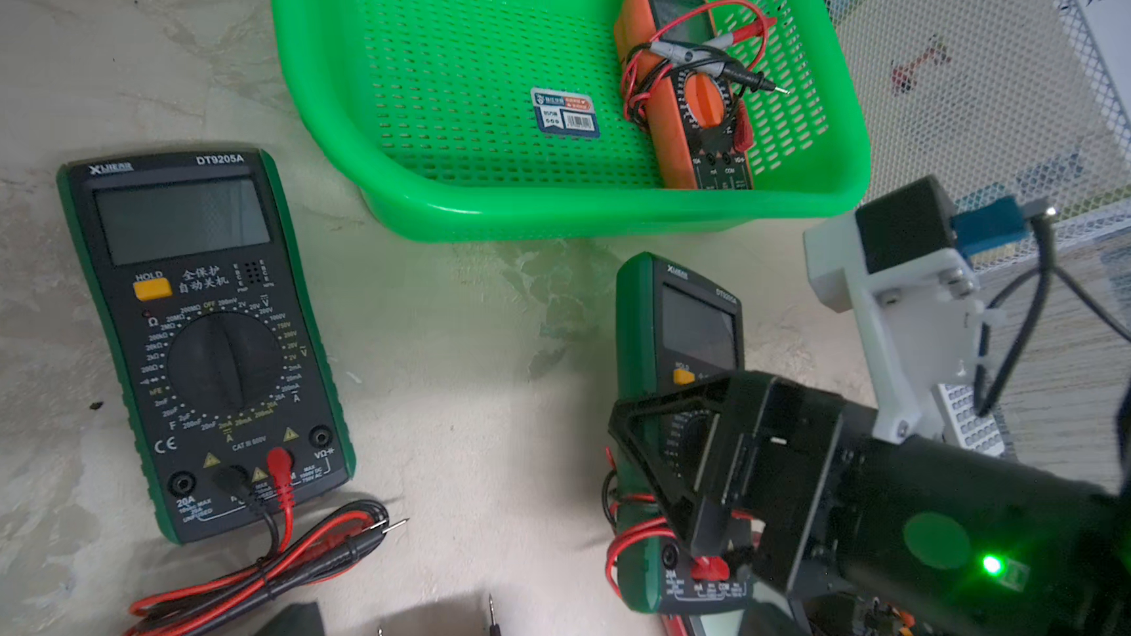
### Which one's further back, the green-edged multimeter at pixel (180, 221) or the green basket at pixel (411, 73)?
Probably the green basket.

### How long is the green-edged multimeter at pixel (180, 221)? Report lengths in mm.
I'd guess 158 millimetres.

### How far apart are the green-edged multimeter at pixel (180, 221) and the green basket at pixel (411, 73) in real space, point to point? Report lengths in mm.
roughly 168 millimetres

